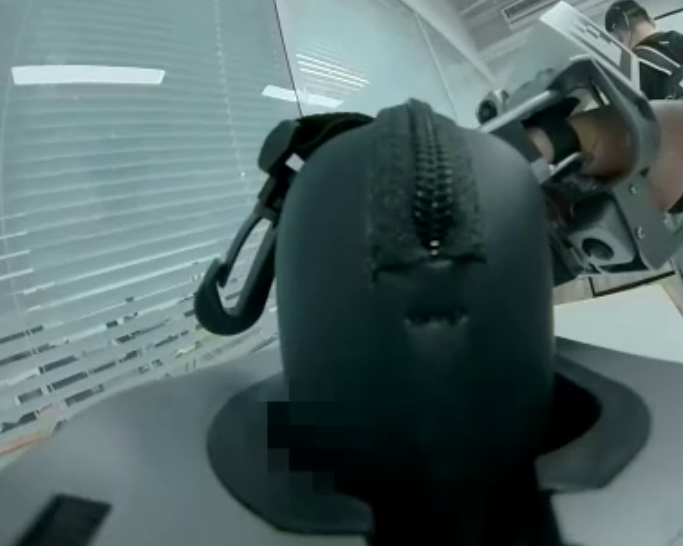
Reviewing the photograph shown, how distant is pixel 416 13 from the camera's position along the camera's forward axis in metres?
1.241

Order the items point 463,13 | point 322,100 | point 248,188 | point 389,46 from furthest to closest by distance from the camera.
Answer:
point 463,13 > point 389,46 > point 322,100 > point 248,188

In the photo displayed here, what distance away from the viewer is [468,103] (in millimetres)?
1634

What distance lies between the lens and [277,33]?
0.572 m

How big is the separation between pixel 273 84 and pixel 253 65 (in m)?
0.063

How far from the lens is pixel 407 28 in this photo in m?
1.122

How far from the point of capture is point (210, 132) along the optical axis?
479 mm

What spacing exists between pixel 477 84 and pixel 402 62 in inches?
63.73

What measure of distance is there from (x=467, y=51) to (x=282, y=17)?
2.487m

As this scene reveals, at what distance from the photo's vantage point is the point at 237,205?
51.1cm

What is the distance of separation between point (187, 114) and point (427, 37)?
1708 millimetres

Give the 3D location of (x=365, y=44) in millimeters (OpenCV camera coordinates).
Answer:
(37, -892, 855)

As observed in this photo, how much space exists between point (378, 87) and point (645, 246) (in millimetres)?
1037

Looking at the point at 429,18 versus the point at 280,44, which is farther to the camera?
the point at 429,18

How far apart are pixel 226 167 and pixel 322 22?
0.674 metres

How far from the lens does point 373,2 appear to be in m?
0.930

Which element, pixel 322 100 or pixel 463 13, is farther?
pixel 463 13

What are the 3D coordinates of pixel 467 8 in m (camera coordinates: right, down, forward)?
(1.319, -3.234, 2.096)

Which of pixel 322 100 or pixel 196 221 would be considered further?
pixel 322 100

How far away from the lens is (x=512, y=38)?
210.1 centimetres

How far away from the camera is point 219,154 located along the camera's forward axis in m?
0.491

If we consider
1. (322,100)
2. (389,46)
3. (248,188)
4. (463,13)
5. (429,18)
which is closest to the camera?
(248,188)

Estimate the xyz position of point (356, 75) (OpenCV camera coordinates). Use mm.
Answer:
(14, -674, 800)
